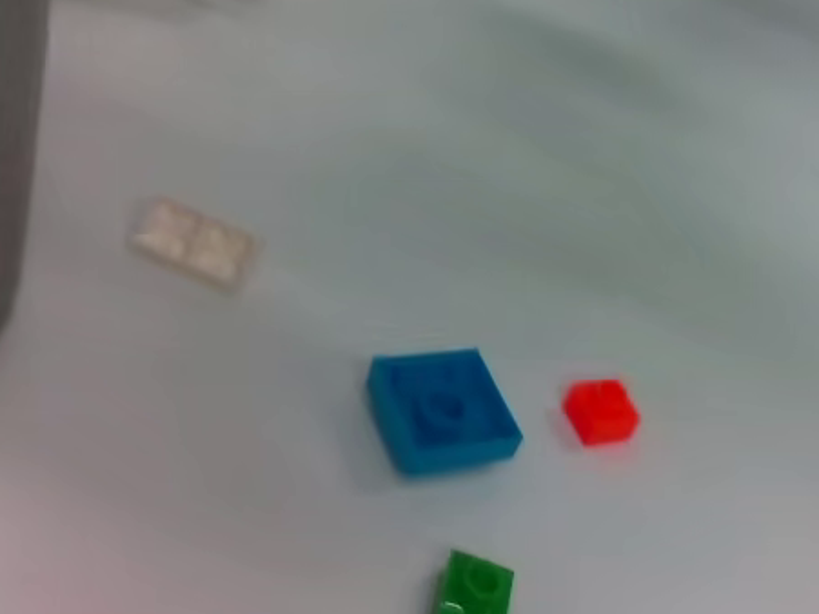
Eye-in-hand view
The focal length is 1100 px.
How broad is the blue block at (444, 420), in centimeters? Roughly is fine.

3 centimeters.

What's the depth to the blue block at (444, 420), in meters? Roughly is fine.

0.28 meters.

